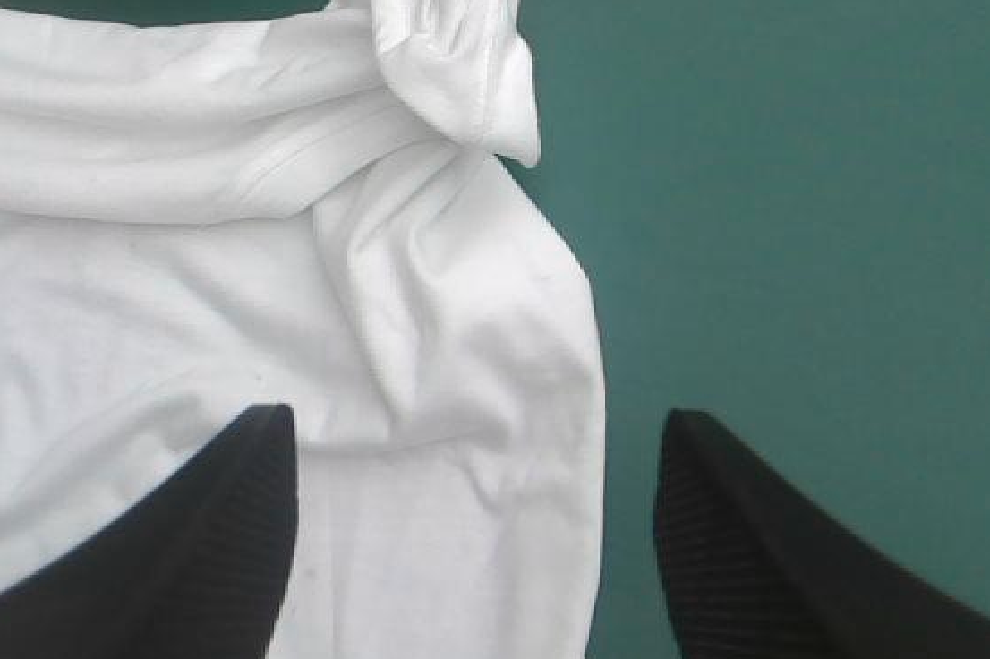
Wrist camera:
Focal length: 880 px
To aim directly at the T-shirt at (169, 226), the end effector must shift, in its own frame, down.
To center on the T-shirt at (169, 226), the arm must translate left.
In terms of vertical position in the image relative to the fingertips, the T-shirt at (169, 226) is further up.
